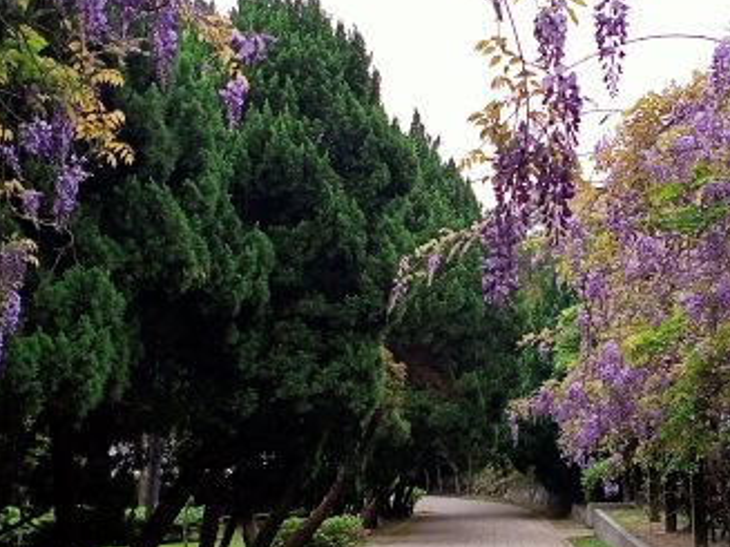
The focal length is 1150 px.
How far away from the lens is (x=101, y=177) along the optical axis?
8.93m

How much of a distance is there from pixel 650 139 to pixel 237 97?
3694mm

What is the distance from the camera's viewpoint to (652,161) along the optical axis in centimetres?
846

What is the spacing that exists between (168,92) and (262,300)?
2.39m

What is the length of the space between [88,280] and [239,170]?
200 inches

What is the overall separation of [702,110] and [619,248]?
1783 mm

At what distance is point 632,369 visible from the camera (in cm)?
1184

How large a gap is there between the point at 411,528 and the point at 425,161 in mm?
12574

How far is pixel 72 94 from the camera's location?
6165mm

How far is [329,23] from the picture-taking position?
16602 mm

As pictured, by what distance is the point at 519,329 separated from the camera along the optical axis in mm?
29174

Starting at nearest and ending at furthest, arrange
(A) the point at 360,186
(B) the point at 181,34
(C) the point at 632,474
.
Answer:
(B) the point at 181,34 < (A) the point at 360,186 < (C) the point at 632,474

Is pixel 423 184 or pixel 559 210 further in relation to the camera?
pixel 423 184

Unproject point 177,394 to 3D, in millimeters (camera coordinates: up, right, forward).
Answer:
(-1070, -1655, 10446)

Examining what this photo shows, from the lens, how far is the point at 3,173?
6.44 metres

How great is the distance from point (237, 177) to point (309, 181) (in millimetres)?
811

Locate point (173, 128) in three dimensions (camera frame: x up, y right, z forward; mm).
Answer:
(1212, -1590, 9763)

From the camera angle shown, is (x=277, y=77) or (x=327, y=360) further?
(x=277, y=77)

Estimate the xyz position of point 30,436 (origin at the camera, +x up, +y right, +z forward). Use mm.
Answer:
(-1478, -3023, 10801)

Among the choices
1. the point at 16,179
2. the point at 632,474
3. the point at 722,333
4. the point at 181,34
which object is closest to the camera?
the point at 16,179

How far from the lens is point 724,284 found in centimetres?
830

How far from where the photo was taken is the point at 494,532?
1215 inches

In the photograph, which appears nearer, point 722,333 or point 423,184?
point 722,333
